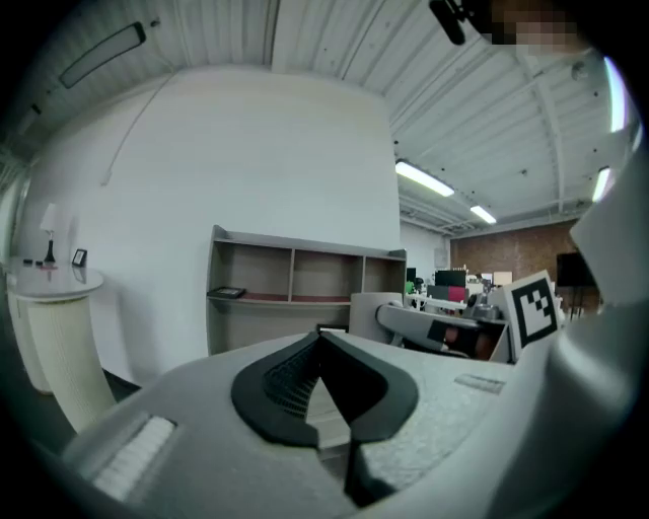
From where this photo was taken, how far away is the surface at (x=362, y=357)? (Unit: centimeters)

6.7 cm from the camera.

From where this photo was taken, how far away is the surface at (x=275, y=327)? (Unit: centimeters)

The depth is 65.2 cm.

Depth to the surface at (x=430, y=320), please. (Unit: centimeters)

The depth is 12.2 cm.

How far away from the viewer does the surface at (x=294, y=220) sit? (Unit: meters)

0.710 m or so.

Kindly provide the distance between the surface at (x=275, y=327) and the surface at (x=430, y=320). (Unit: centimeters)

Just about 67.5 cm.

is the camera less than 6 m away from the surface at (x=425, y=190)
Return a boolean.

True

